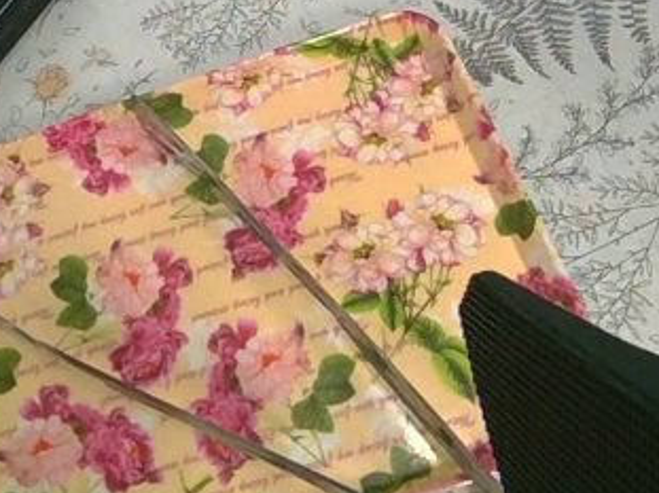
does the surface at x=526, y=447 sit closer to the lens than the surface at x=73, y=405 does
yes
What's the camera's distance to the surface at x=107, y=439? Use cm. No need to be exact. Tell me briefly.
Maybe 39 cm.
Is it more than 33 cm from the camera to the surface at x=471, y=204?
yes
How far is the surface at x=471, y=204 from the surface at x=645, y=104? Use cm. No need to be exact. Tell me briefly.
Around 10 cm, point to point.
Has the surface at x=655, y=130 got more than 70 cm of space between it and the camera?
no
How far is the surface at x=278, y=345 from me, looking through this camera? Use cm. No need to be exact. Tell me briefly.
41 cm or so.
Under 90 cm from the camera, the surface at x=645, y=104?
yes
